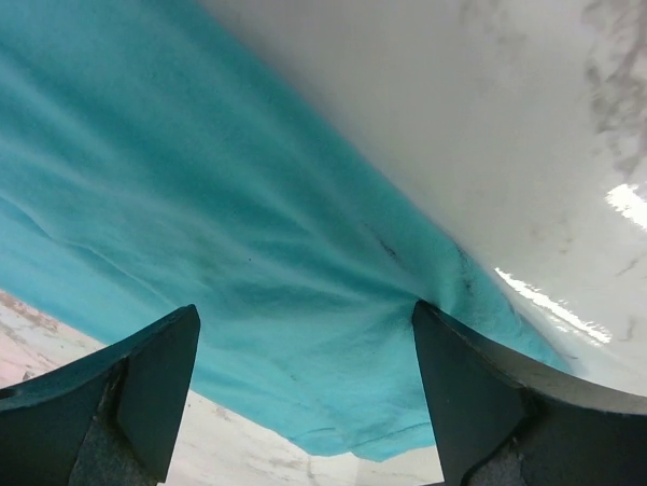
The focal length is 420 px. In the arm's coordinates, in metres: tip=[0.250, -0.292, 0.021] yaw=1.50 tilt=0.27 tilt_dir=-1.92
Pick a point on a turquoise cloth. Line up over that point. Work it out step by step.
Turquoise cloth: at (145, 175)
Spot straight below the gripper: (309, 296)
Gap right in the picture ≈ -0.053 m
Gap up in the picture ≈ 0.044 m
Picture right, in the arm's axes = (cos(yaw), sin(yaw)) = (cos(1.50), sin(1.50)) = (0.071, 0.997)
Picture up, in the arm's axes = (-sin(yaw), cos(yaw)) = (-0.997, 0.071)
Move = gap right * picture right + gap up * picture up = -0.053 * (0.071, 0.997) + 0.044 * (-0.997, 0.071) = (-0.048, -0.050) m
Target = tip + move = (0.250, -0.292) + (-0.048, -0.050) = (0.202, -0.342) m
Distance to move = sqrt((-0.048)^2 + (-0.050)^2) = 0.069 m
Lined up before moving (within 0.02 m)? 0.069 >= 0.02, so no
